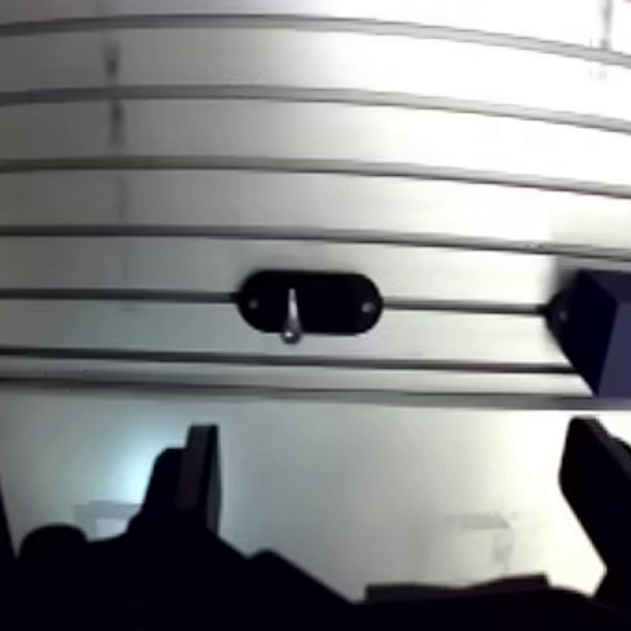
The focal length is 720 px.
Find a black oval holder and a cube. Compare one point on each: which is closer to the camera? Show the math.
Black oval holder: pixel (310, 303), depth ≈ 50.8 cm
Cube: pixel (628, 331), depth ≈ 45.3 cm
Depths: 45.3 < 50.8
Closer: cube
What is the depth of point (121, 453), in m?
0.572
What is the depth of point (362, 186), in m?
0.485
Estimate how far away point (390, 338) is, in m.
0.537
